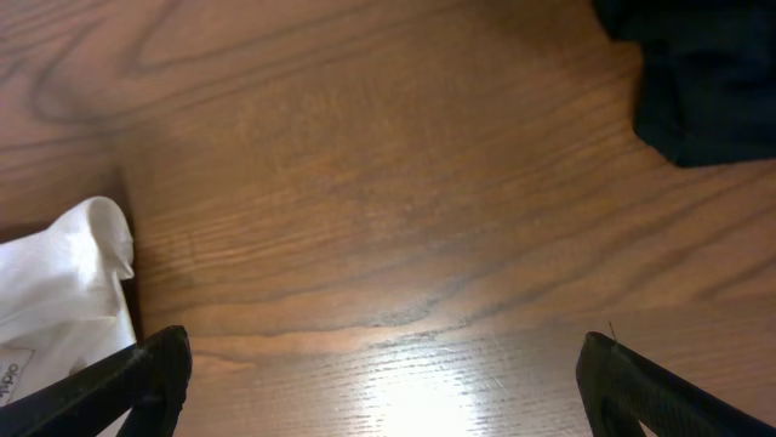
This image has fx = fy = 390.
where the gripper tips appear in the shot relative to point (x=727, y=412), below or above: above
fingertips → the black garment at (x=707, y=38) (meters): 0.21
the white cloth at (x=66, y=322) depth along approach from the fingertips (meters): 0.16
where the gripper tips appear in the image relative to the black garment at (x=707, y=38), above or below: below
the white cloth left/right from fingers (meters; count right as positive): -0.24
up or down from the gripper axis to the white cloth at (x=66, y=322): down
